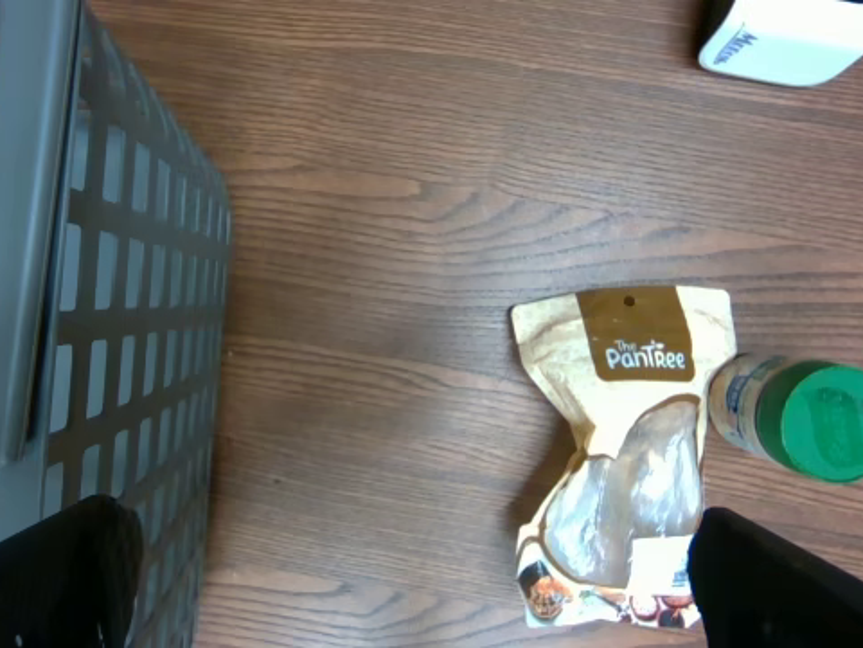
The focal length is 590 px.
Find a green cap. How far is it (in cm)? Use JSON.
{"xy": [829, 411], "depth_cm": 32.0}
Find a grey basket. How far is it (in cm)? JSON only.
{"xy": [31, 200], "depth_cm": 13.0}
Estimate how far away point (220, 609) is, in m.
0.414
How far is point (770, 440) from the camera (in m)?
0.330
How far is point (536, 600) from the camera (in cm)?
37.0
